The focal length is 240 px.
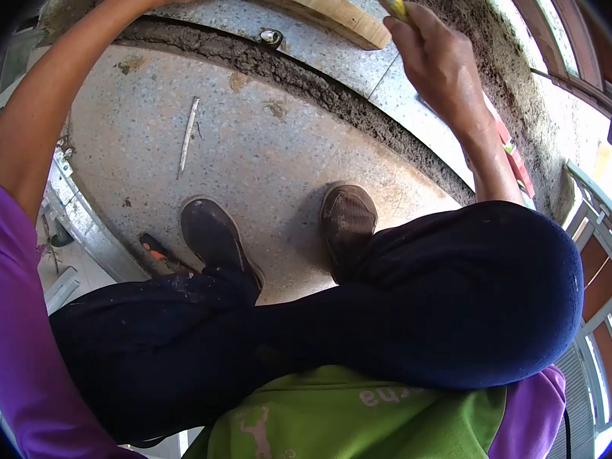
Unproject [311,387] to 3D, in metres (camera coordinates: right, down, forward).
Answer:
(0.005, 0.167, 0.208)

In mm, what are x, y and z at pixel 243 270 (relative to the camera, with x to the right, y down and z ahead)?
(-115, 74, 420)

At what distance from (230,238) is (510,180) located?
16.66 inches

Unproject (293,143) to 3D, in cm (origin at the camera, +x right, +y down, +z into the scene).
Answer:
(-2.0, -13.7, 35.9)

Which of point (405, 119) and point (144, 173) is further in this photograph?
point (405, 119)

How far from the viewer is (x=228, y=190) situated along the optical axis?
0.390 metres

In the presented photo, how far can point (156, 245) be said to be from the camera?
0.416 m

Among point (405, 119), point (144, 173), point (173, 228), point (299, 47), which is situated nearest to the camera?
point (299, 47)

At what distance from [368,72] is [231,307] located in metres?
0.439

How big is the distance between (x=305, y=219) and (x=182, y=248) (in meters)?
0.270

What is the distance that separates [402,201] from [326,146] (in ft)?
0.700

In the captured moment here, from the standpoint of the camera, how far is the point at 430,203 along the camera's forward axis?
48.1cm

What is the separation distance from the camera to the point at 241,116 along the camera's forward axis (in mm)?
314

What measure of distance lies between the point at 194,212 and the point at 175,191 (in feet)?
0.192

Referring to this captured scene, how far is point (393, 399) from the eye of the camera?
16.1 centimetres

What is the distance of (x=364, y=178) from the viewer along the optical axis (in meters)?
0.422

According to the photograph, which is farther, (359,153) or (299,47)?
(359,153)

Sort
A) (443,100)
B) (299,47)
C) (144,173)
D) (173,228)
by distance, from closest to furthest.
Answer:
(443,100)
(299,47)
(144,173)
(173,228)

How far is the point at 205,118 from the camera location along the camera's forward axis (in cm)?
30.2

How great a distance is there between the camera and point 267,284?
564mm

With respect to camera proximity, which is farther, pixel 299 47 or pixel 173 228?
pixel 173 228

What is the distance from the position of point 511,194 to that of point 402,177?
25.3cm

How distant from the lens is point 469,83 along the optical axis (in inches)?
5.37
